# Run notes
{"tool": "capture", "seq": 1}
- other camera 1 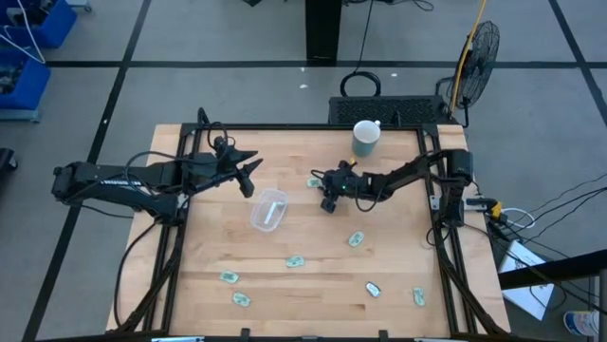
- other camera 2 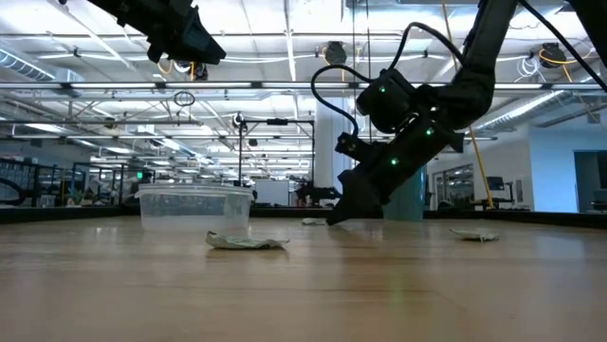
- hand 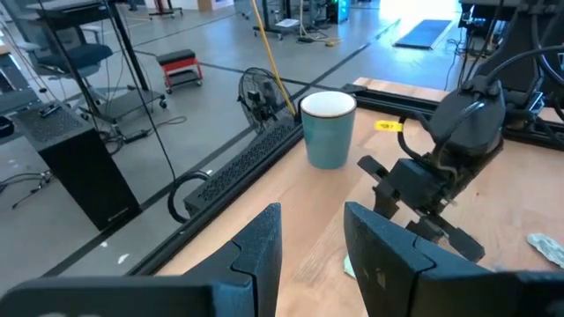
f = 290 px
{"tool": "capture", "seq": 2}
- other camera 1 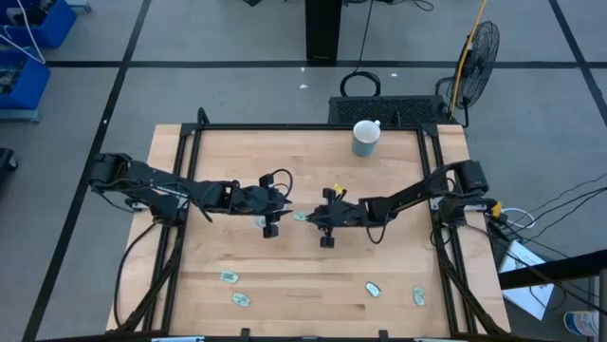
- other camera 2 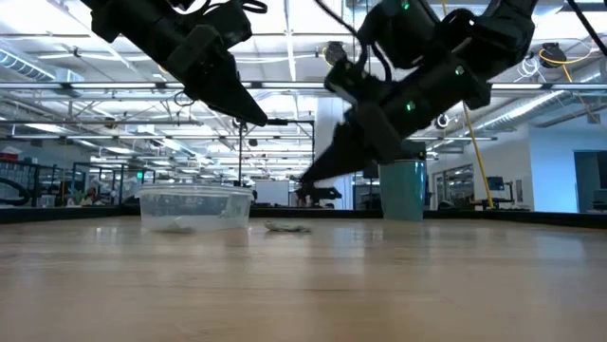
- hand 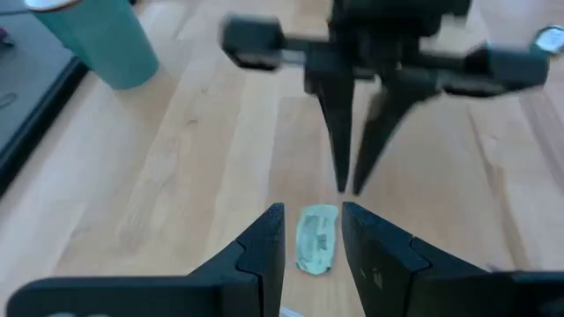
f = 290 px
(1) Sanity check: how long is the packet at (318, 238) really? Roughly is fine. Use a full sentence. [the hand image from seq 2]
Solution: In real life, the packet at (318, 238) is about 6 cm long.
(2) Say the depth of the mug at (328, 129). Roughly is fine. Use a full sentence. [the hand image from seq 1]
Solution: The mug at (328, 129) is at a depth of 46 cm.
